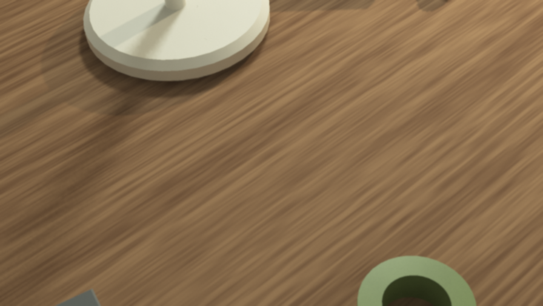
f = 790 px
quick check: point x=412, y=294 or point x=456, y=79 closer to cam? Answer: Point x=412, y=294.
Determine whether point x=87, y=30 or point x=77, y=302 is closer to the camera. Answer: Point x=77, y=302.
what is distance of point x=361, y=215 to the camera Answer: About 42.7 cm.
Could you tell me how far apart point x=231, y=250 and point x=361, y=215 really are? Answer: About 7.2 cm.
